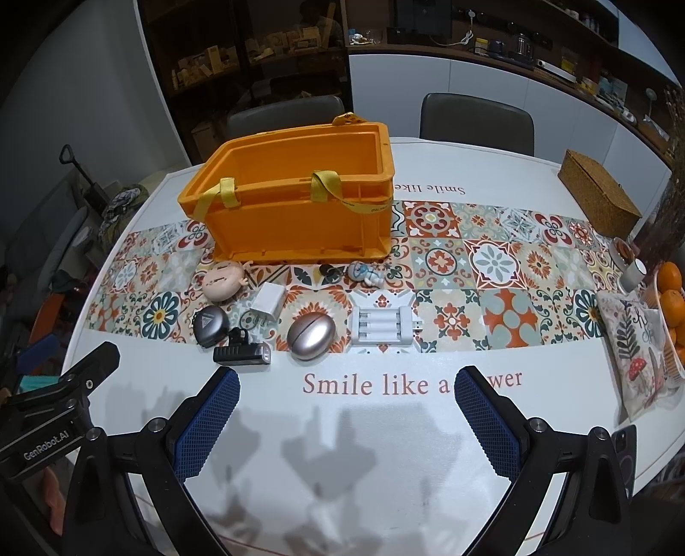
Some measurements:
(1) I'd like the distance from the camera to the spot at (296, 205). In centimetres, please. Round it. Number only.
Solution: 30
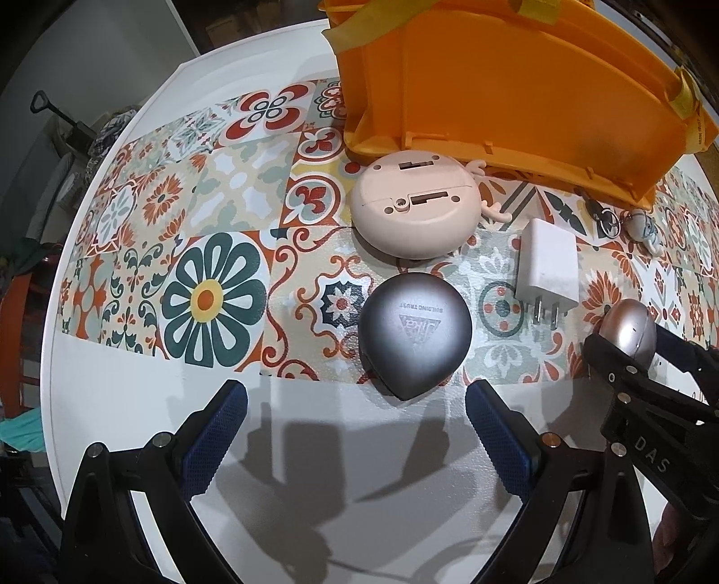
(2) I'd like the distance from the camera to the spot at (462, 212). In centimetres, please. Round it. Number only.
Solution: 12
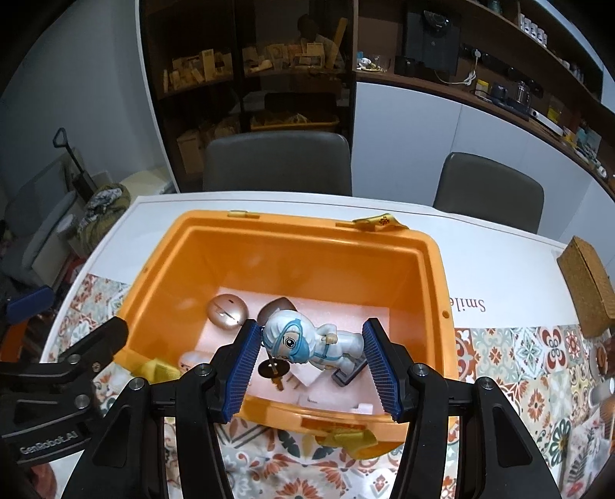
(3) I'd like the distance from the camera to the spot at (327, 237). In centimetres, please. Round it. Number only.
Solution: 24
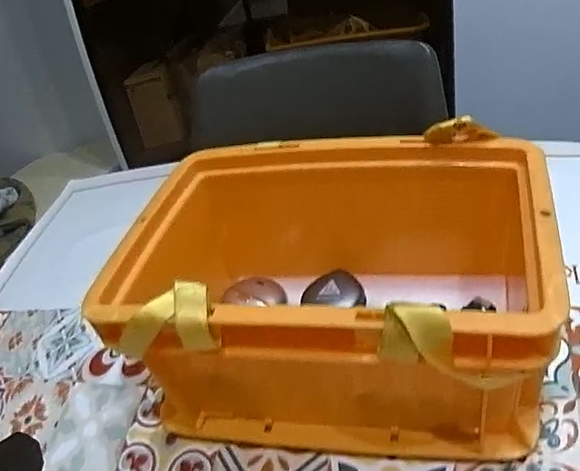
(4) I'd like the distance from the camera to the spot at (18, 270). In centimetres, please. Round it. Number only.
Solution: 69
